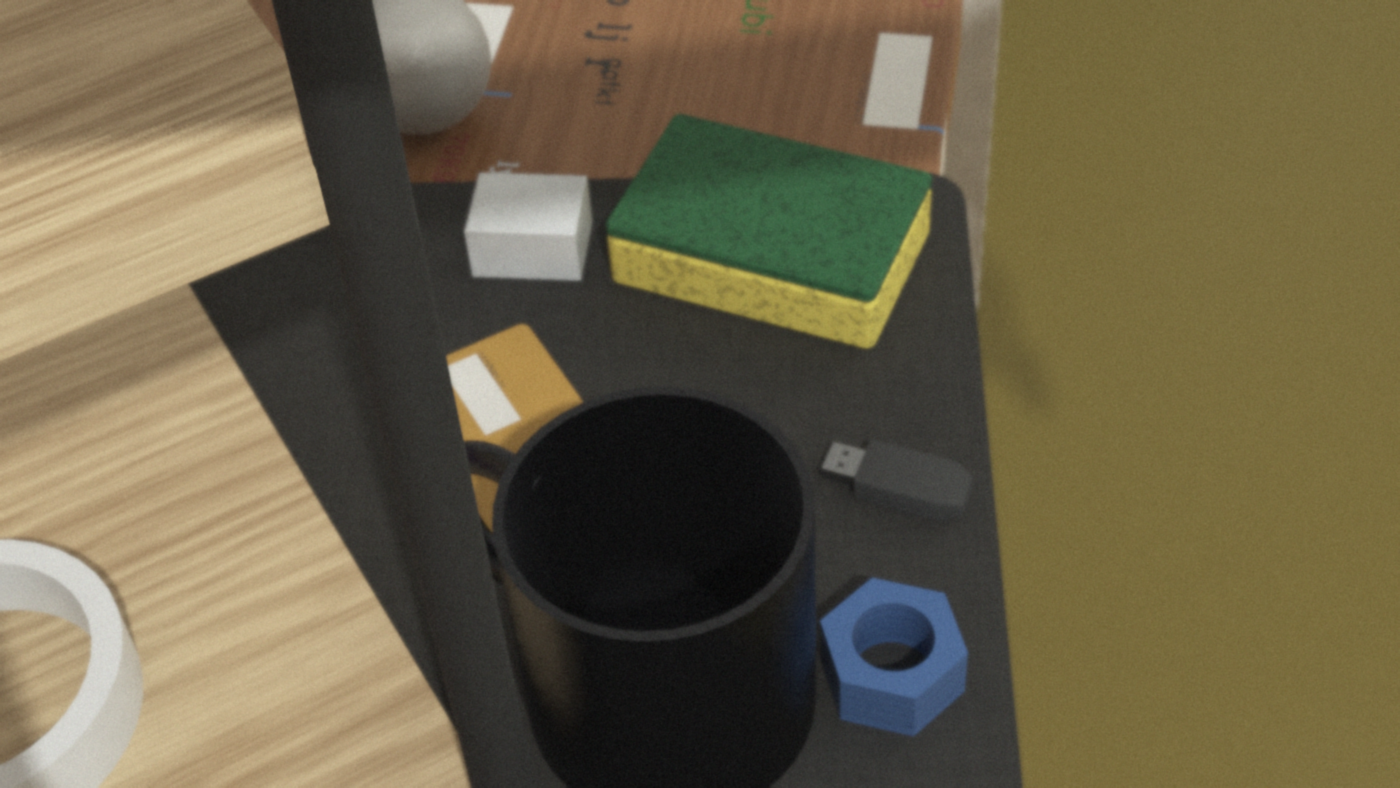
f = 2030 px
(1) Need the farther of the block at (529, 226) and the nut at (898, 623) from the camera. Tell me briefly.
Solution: Farther: the block
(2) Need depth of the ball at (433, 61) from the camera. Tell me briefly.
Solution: Estimated at 74.8cm.
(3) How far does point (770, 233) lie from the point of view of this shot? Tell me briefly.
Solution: Roughly 69.9cm.
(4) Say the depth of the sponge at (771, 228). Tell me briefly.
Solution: About 70.1cm.
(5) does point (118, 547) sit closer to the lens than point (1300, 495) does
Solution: Yes.
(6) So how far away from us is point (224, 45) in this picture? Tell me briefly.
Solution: Depth: 40.4cm.
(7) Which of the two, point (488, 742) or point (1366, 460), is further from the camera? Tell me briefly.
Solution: Point (1366, 460) is the more distant one.
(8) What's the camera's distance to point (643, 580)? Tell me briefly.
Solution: It's roughly 63.3cm from the lens.
